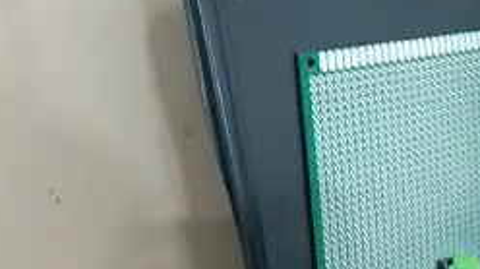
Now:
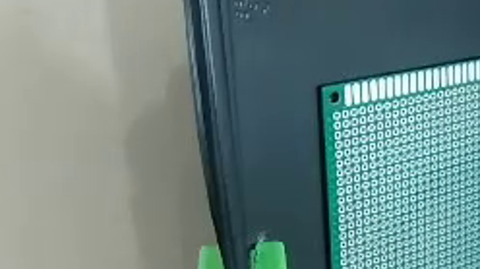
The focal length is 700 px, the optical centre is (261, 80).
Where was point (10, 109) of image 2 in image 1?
out of view
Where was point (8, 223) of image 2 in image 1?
out of view
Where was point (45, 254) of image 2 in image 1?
out of view
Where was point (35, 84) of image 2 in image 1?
out of view
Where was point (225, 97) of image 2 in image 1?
moved
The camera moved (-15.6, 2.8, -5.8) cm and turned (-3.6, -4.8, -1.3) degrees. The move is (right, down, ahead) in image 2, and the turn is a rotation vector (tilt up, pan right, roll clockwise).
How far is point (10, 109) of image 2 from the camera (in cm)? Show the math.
Same point in image 1: out of view, so can't triangulate
Depth ≈ 16.8 cm
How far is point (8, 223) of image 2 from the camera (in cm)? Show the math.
Same point in image 1: out of view, so can't triangulate
Depth ≈ 17.1 cm
